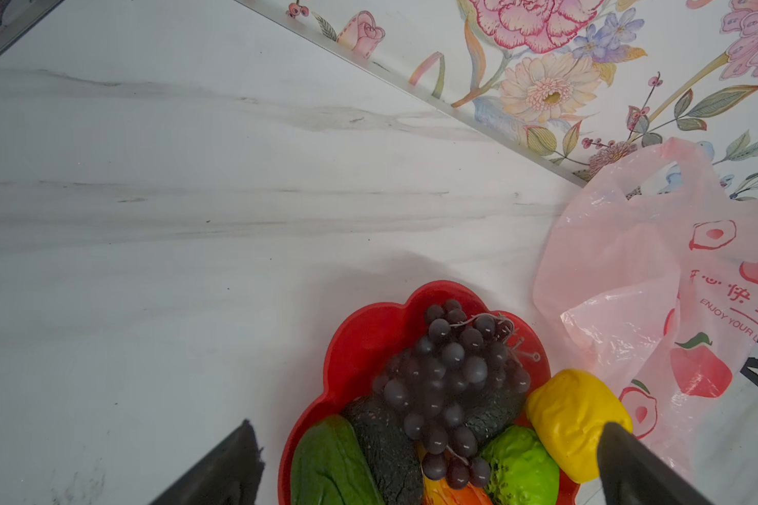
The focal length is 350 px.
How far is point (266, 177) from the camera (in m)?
0.328
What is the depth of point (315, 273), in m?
0.314
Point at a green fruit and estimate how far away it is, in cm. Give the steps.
Location: (522, 490)
Endpoints: (492, 500), (551, 459)
Size in pixels = √((551 − 492)² + (500 − 459)²) = 72 px
True size ≈ 5.4 cm
Distance = focal length × true size / size in pixels = 350 × 5.4 / 72 = 26.3 cm
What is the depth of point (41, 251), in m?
0.233
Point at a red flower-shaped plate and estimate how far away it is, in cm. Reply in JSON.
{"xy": [381, 328], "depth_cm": 27.9}
